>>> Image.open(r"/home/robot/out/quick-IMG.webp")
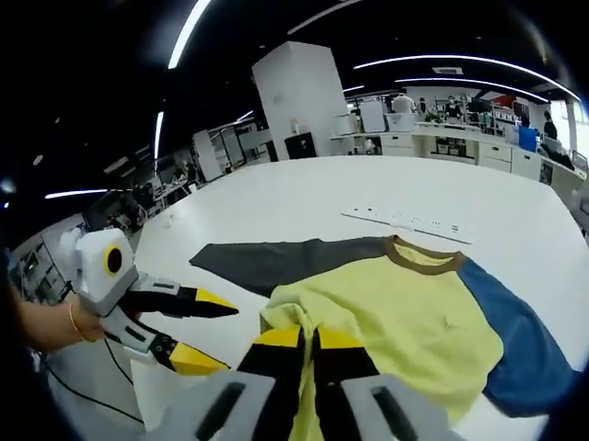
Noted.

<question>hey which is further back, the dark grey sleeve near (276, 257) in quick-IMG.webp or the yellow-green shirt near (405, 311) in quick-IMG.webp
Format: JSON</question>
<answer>{"estimate": "dark grey sleeve"}</answer>
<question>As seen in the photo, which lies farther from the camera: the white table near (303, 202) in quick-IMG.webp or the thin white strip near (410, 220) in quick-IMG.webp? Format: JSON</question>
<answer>{"estimate": "white table"}</answer>
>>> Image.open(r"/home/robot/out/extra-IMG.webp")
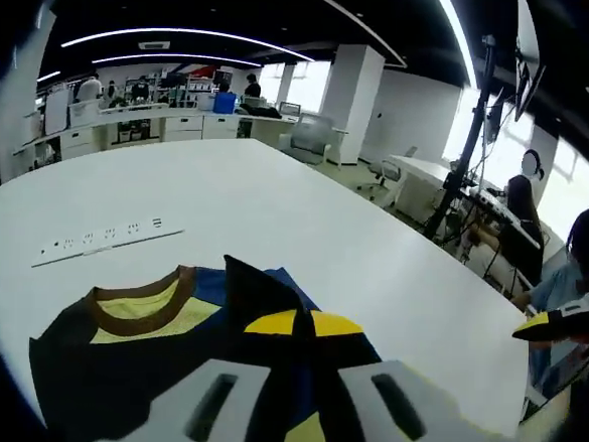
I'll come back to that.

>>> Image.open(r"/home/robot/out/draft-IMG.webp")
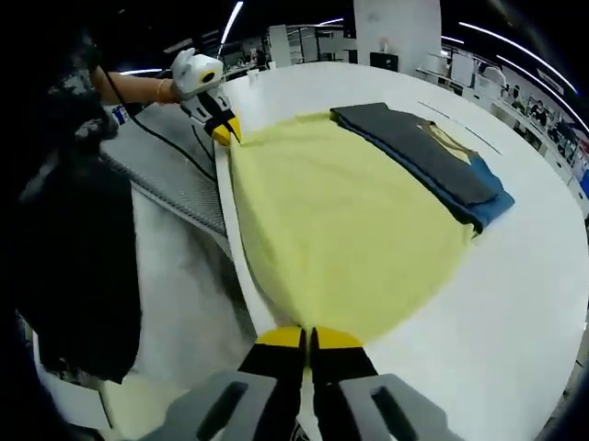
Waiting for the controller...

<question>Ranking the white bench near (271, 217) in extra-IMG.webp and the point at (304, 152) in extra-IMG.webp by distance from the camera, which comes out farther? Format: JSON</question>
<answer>{"estimate": "point at (304, 152) in extra-IMG.webp"}</answer>
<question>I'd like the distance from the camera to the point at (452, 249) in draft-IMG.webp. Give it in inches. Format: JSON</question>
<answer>{"estimate_in": 5}</answer>
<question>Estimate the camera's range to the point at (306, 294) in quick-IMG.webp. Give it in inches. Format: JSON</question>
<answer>{"estimate_in": 10}</answer>
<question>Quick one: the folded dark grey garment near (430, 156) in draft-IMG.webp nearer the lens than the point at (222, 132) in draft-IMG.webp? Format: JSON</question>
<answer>{"estimate": true}</answer>
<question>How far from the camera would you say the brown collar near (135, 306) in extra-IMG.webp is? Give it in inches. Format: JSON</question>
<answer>{"estimate_in": 6}</answer>
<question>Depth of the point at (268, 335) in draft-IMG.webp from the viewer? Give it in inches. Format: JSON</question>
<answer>{"estimate_in": 4}</answer>
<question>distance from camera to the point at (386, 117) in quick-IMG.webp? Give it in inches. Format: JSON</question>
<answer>{"estimate_in": 68}</answer>
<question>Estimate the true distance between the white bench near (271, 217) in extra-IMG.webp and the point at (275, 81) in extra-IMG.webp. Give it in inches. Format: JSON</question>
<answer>{"estimate_in": 257}</answer>
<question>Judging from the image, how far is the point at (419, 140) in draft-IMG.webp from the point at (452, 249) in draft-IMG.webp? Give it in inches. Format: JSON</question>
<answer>{"estimate_in": 8}</answer>
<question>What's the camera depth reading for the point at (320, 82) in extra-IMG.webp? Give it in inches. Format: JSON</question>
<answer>{"estimate_in": 174}</answer>
